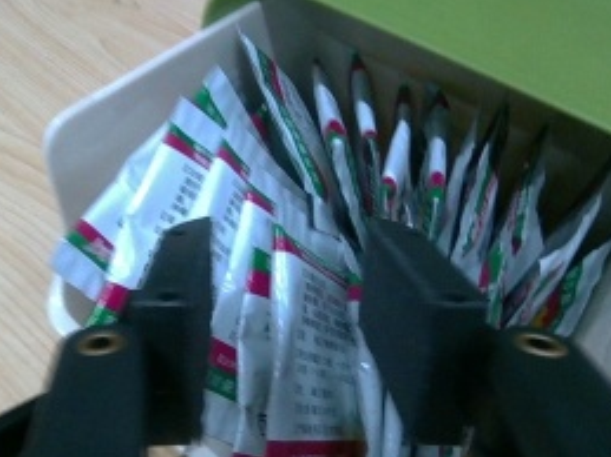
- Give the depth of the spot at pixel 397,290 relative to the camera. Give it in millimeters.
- 88 mm
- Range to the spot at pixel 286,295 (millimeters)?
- 122 mm
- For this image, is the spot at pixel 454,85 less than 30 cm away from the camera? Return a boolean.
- True
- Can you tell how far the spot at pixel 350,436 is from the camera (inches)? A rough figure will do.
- 5 in
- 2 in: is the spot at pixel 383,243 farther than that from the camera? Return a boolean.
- True
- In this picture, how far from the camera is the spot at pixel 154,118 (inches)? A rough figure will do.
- 6 in
